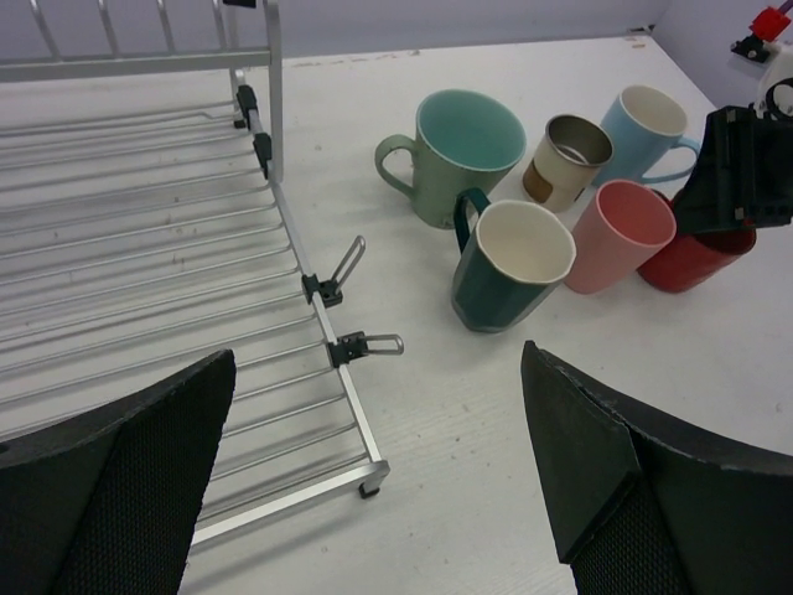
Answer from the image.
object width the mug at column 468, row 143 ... 127mm
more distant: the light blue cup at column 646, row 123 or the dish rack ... the light blue cup
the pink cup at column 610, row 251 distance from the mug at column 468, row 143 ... 180mm
